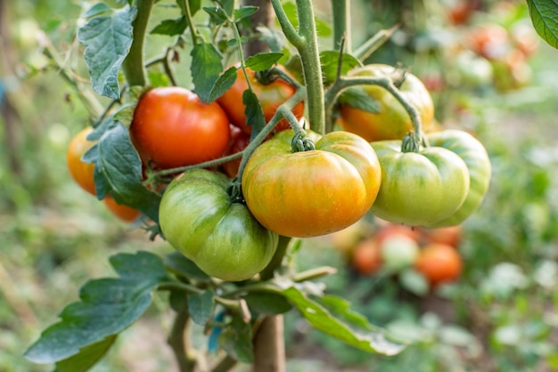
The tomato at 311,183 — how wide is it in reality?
approx. 3.3 in
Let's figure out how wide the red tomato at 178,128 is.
approx. 2.6 in
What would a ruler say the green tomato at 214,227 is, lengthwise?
approx. 3.2 in
